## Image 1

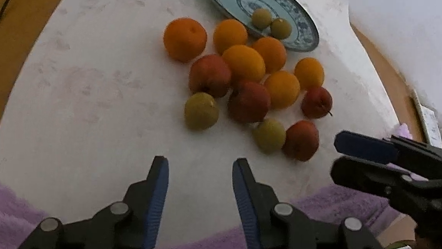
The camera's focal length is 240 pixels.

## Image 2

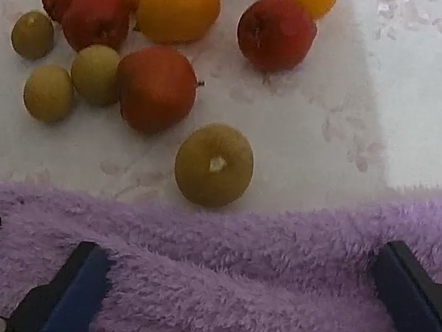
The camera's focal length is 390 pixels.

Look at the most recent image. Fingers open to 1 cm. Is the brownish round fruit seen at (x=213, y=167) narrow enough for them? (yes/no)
No

